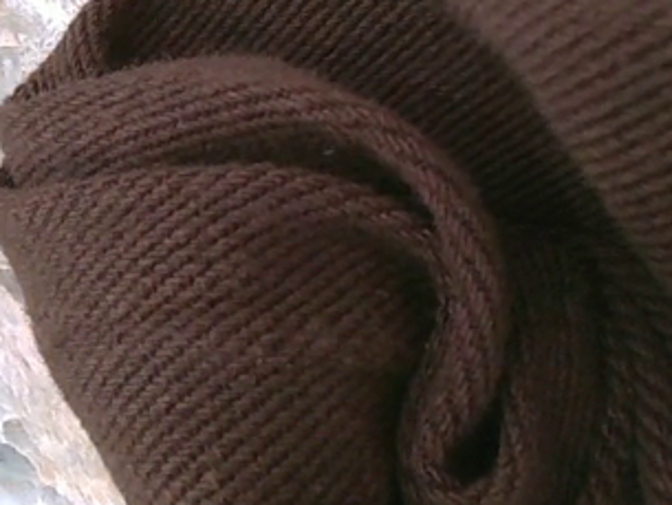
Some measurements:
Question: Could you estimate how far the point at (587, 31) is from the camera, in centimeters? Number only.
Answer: 5.8

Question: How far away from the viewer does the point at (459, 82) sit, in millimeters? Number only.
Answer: 77

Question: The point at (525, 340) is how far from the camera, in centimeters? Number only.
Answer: 7.5

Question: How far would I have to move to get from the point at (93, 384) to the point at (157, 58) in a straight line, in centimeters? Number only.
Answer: 3.4

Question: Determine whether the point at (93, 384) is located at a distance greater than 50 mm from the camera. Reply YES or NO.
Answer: YES.

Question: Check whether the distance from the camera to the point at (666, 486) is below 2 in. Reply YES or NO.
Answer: NO.

